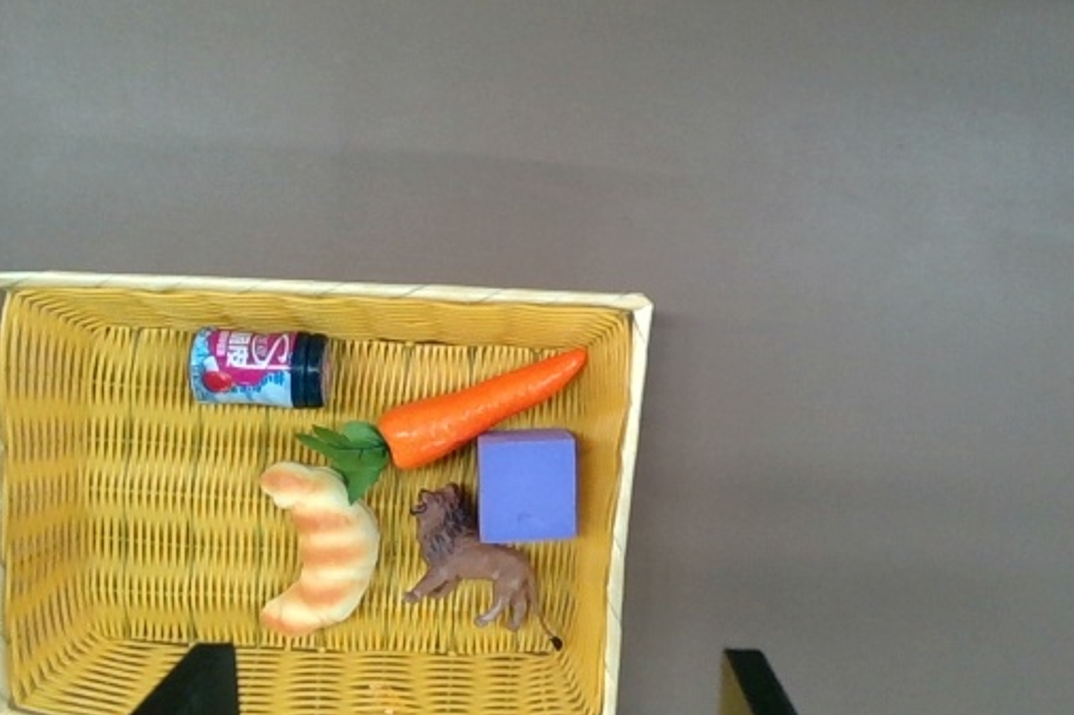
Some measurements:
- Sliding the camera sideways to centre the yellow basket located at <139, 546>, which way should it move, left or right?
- Left.
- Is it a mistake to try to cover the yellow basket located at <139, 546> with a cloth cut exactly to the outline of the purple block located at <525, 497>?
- Yes.
